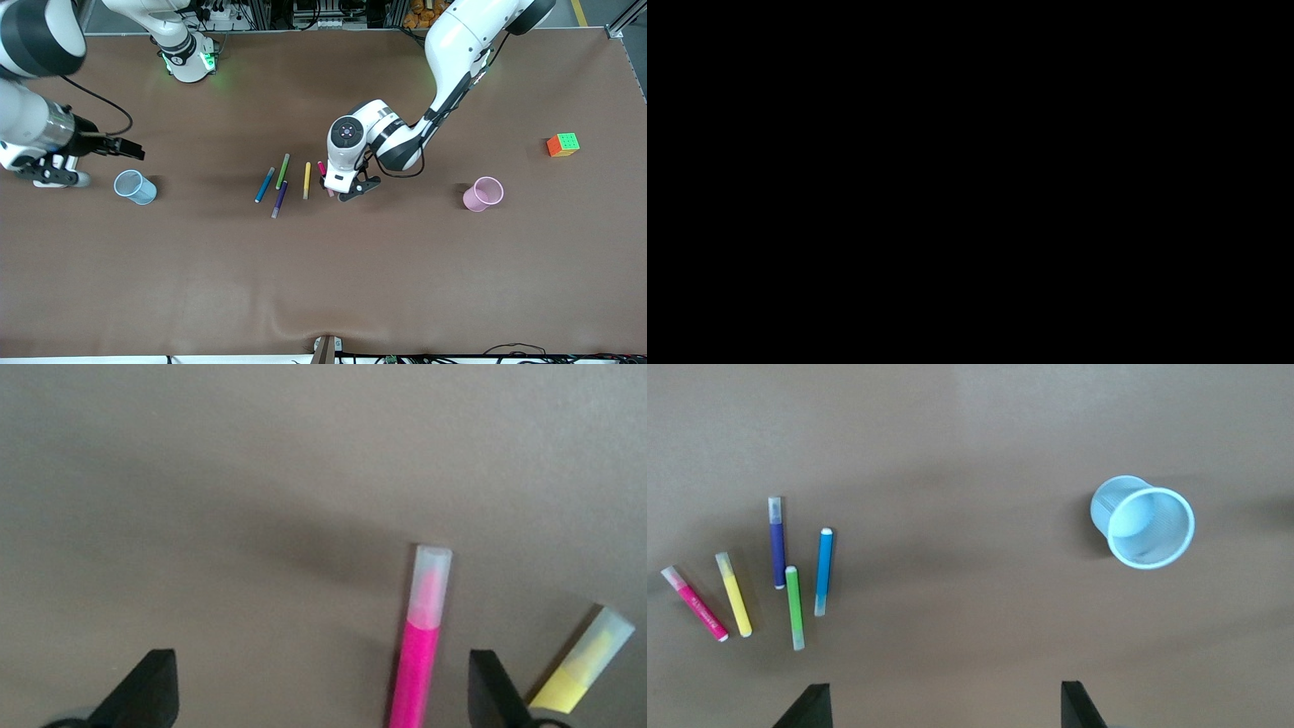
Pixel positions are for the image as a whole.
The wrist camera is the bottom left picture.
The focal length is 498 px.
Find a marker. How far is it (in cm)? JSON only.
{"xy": [413, 695], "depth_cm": 23.4}
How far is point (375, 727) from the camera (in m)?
0.250
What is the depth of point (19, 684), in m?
0.252
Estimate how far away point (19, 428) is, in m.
0.222
